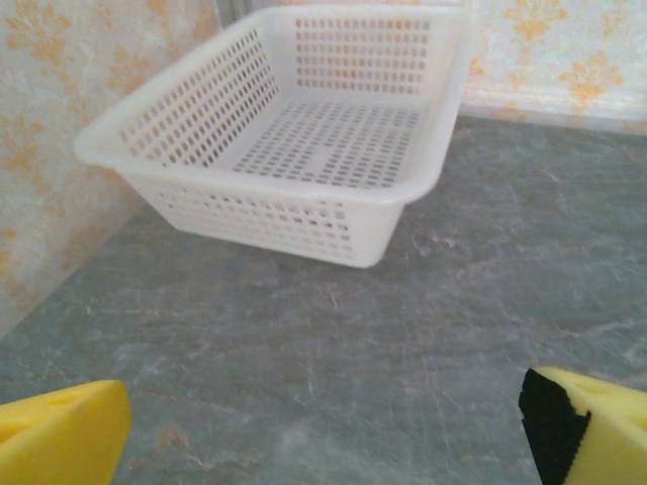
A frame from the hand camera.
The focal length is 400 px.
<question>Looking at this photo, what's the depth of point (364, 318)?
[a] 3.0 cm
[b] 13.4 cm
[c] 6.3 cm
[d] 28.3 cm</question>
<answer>d</answer>
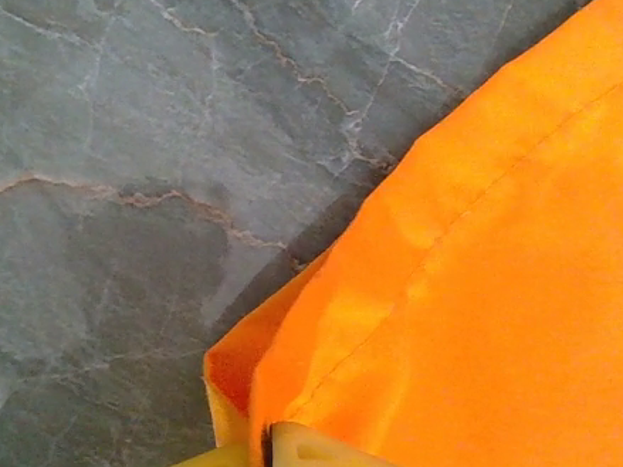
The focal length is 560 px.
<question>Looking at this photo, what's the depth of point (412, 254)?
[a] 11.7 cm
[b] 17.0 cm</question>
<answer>a</answer>
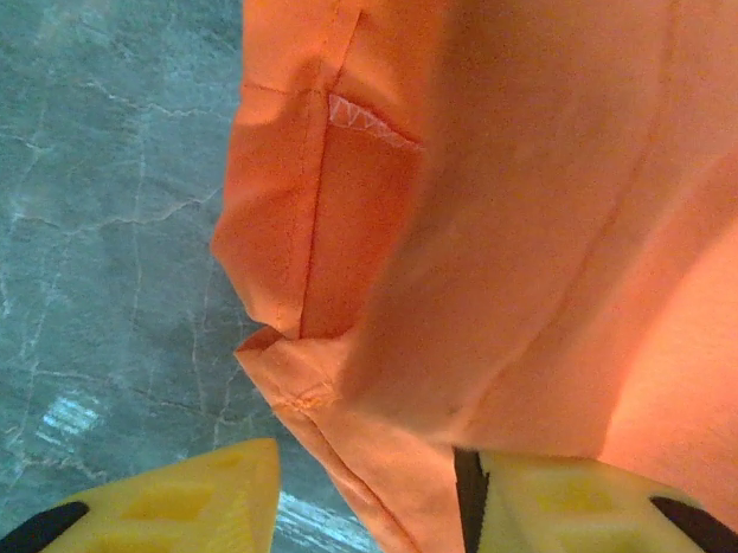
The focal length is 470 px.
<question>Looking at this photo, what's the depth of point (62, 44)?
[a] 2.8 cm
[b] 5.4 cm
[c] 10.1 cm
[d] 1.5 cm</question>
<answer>c</answer>
